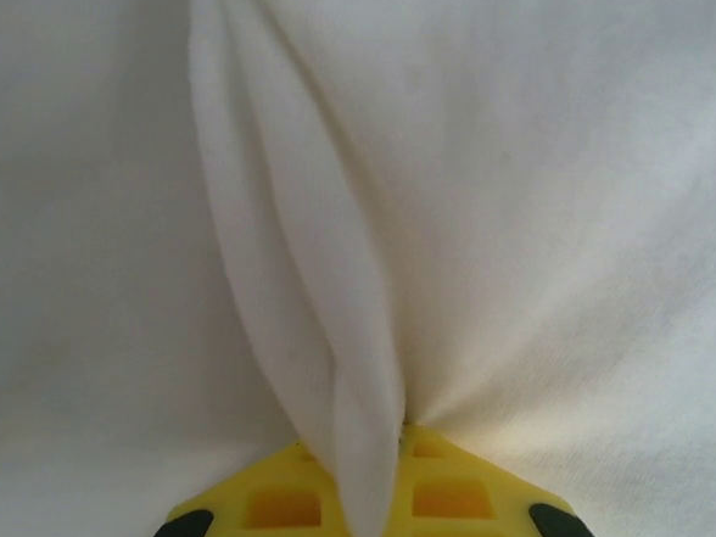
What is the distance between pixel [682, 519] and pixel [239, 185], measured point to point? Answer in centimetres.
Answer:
around 10.3 centimeters
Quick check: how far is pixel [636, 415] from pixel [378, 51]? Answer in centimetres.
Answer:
around 8.0 centimeters
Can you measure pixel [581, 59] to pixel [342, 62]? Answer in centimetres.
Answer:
around 4.0 centimeters
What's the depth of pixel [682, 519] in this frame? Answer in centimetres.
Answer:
around 8.8 centimeters
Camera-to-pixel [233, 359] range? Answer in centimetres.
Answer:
around 9.1 centimeters
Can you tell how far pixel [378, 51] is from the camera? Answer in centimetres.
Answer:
around 7.9 centimeters
